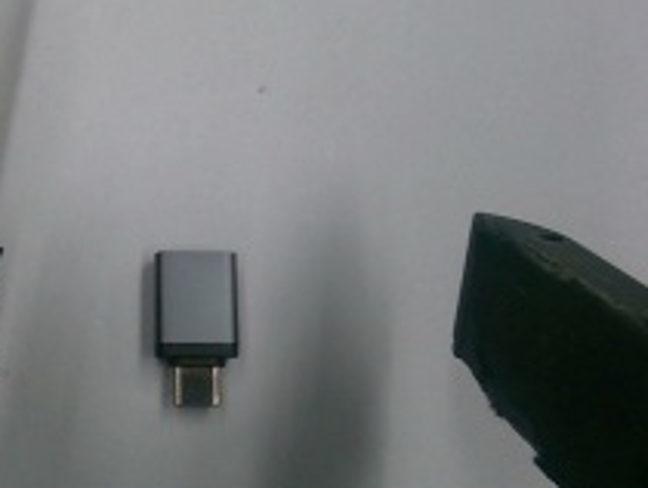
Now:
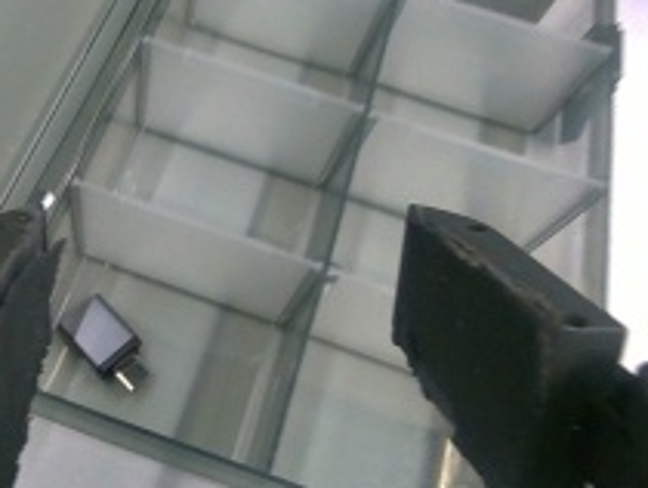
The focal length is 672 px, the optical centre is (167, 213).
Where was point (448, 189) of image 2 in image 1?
out of view
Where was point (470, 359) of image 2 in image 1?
on the gripper
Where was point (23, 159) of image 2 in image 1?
out of view
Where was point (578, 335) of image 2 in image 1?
on the gripper
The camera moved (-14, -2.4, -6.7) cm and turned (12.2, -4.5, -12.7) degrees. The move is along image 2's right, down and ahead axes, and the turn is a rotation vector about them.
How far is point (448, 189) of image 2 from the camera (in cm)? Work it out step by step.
Match in image 1: out of view, so can't triangulate
Depth by eye ≈ 19.1 cm
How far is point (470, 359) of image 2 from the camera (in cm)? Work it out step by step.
Match in image 1: it moves with the camera, so can't triangulate
Depth by eye ≈ 8.2 cm
